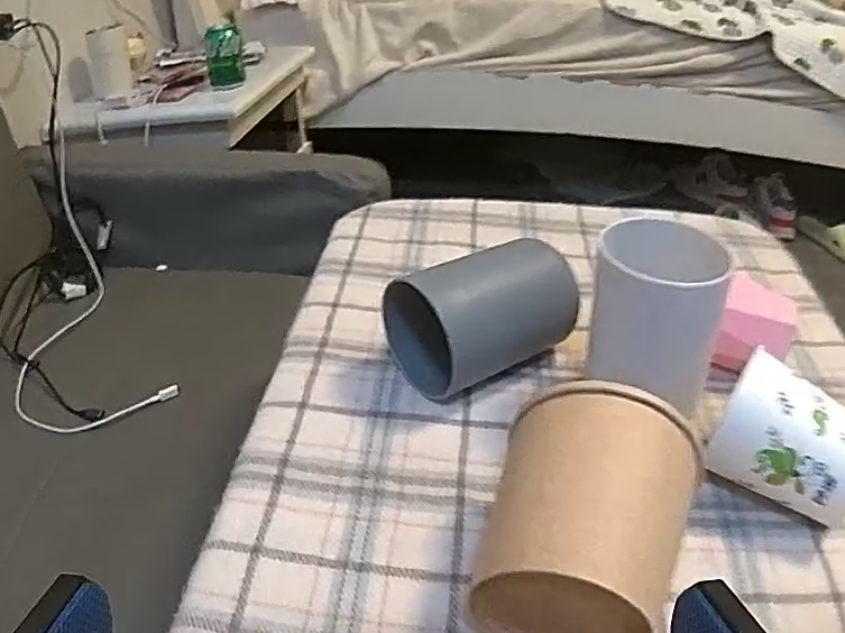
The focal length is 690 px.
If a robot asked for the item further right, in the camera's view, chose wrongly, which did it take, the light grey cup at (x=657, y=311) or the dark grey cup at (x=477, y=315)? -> the dark grey cup
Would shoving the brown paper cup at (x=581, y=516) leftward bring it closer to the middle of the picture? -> yes
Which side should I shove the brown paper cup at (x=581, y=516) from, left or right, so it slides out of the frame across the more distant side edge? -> right
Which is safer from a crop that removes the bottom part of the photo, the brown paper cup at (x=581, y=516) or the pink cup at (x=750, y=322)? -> the pink cup
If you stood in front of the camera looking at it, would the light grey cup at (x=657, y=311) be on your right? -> no
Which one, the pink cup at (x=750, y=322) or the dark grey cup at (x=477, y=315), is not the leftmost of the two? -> the pink cup
